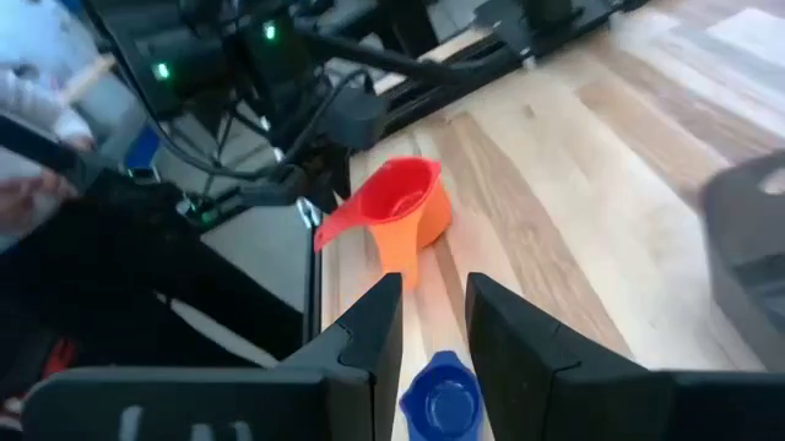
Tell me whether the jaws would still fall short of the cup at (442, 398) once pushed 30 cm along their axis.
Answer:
No
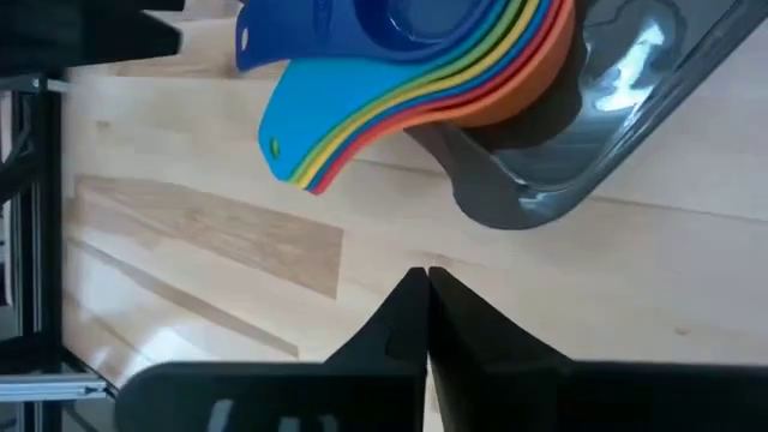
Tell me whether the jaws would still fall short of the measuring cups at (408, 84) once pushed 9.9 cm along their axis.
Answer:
No
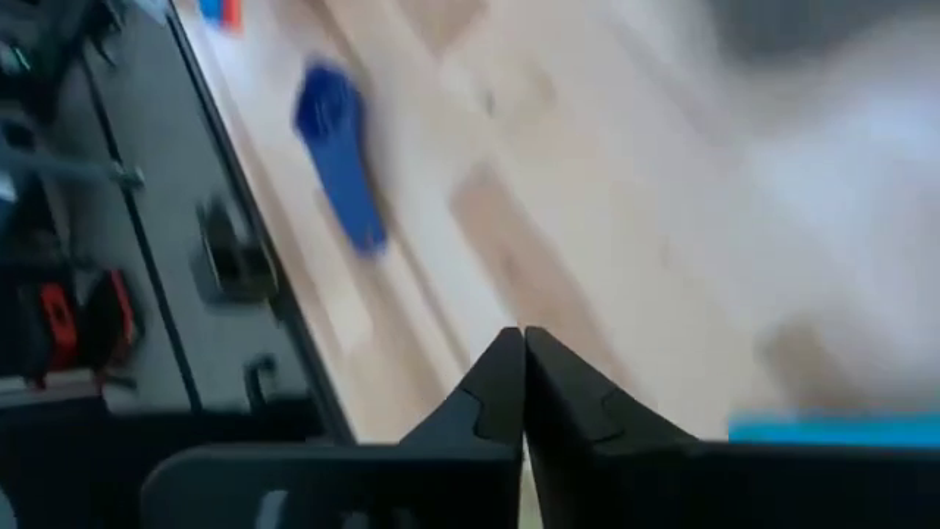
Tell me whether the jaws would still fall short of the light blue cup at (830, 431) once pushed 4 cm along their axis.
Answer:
Yes
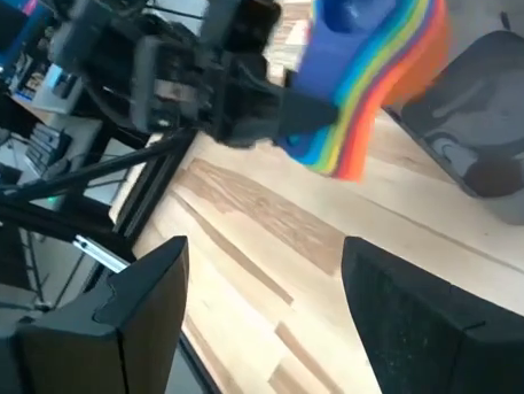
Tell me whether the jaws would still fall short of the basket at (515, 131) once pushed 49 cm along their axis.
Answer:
No
